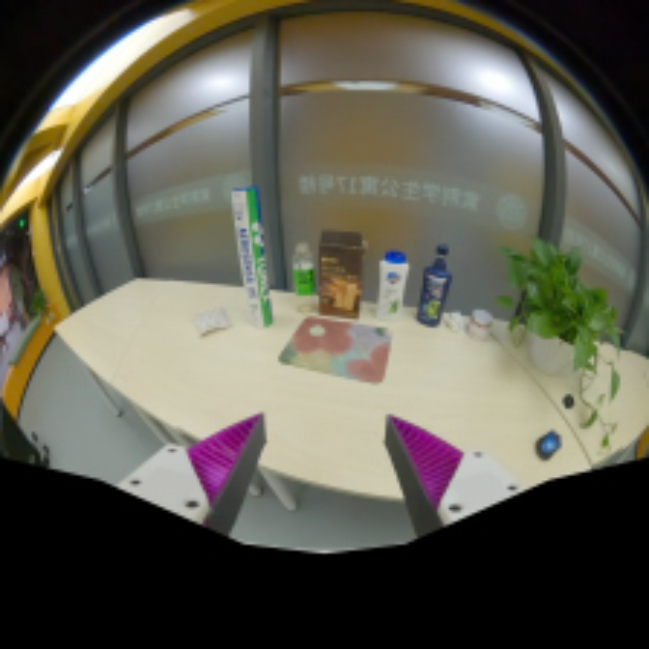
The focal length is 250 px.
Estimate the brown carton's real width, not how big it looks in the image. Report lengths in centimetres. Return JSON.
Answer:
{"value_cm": 11.0}
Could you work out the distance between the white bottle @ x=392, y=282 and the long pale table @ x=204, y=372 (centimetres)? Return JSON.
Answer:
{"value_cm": 53.9}
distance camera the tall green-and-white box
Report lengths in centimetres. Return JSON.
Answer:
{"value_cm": 58.5}
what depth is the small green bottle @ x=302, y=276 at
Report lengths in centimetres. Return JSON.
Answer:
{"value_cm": 70.6}
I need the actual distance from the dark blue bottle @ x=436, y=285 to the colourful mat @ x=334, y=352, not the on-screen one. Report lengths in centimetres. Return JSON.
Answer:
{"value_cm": 32.4}
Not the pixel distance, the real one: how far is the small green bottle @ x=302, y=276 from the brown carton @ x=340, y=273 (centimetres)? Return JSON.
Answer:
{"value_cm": 11.0}
